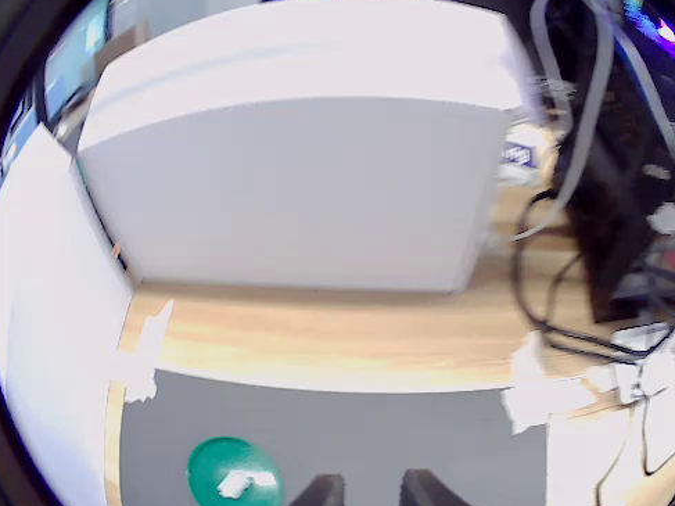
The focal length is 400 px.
Looking at this photo, what's the depth of point [189, 363]?
A: 9.8 cm
B: 32.1 cm
C: 58.2 cm
D: 17.7 cm
B: 32.1 cm
For the log: distance between point [265, 337] and point [580, 312]?
A: 30.3 cm
B: 18.9 cm
A: 30.3 cm
Does the camera see point [609, 372] at a greater distance than point [580, 312]?
A: No
B: Yes
A: No
depth of point [441, 124]
A: 21.0 cm
B: 41.5 cm
A: 21.0 cm
